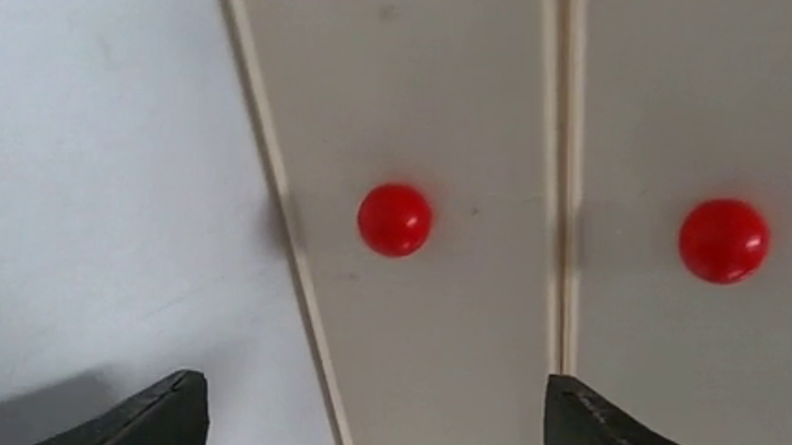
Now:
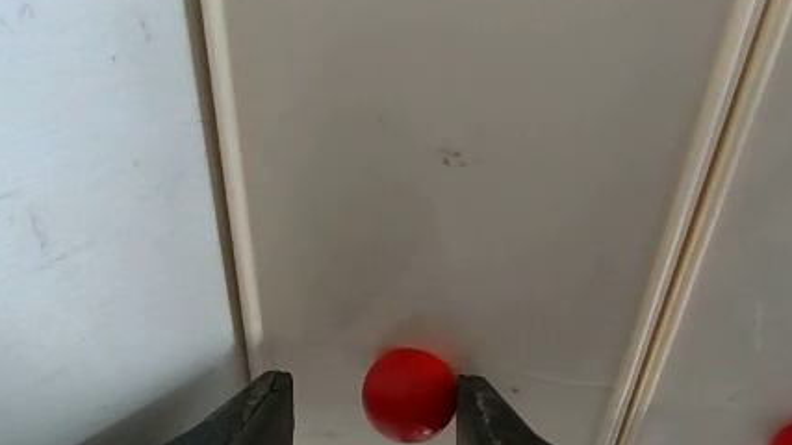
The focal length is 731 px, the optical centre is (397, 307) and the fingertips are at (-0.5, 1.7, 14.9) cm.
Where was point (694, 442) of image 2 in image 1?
[619, 239]
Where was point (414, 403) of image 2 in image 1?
[397, 224]
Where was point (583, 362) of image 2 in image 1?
[521, 177]
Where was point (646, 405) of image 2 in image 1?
[576, 209]
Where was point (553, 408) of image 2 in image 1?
[510, 224]
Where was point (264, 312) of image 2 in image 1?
[287, 169]
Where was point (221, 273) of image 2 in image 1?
[249, 139]
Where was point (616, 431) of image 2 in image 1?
[558, 236]
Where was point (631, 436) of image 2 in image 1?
[573, 242]
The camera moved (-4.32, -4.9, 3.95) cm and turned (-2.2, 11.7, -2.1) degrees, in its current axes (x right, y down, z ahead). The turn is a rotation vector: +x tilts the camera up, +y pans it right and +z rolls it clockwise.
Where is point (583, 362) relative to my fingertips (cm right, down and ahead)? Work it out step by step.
Same point in image 1: (521, 177)
Lens distortion: small
Without the rotation = (521, 177) rotated by (2.2, -11.7, 2.1) degrees = (376, 152)
Shift in y = 152 − 362 = -210 px
Pixels from centre = 152 − 307 = -155 px
Depth = (focal length × move down − pixels from centre × move ahead) ÷ shift = (731 × (-4.9) − (-155) × 3.95) ÷ (-210) = (-3581.9 − (-612.25)) ÷ (-210) = -2969.65 ÷ (-210) = 14.1 cm
Right of the camera = (x − centre x) × depth ÷ focal length = (583 − 397) × 14.1 ÷ 731 = 3.6 cm
Down from the camera = (y − centre y) × depth ÷ focal length = (362 − 307) × 14.1 ÷ 731 = 1.1 cm
From the fingertips = (right, down, depth) − fingertips = (3.6, 1.1, 14.1) − (-0.5, 1.7, 14.9) = (4.1, -0.6, -0.8) cm
Would the fingertips close on that exact spot? maybe
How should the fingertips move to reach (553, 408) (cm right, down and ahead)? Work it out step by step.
Same point in image 1: (510, 224)
Lens distortion: small
Without the rotation = (510, 224) rotated by (2.2, -11.7, 2.1) degrees = (363, 198)
Shift in y = 198 − 408 = -210 px
Pixels from centre = 198 − 307 = -109 px
Depth = (focal length × move down − pixels from centre × move ahead) ÷ shift = (731 × (-4.9) − (-109) × 3.95) ÷ (-210) = (-3581.9 − (-430.55)) ÷ (-210) = -3151.35 ÷ (-210) = 15.0 cm
Right of the camera = (x − centre x) × depth ÷ focal length = (553 − 397) × 15.0 ÷ 731 = 3.2 cm
Down from the camera = (y − centre y) × depth ÷ focal length = (408 − 307) × 15.0 ÷ 731 = 2.1 cm
From the fingertips = (right, down, depth) − fingertips = (3.2, 2.1, 15.0) − (-0.5, 1.7, 14.9) = (3.7, 0.4, 0.1) cm
Would the fingertips close on that exact spot? maybe
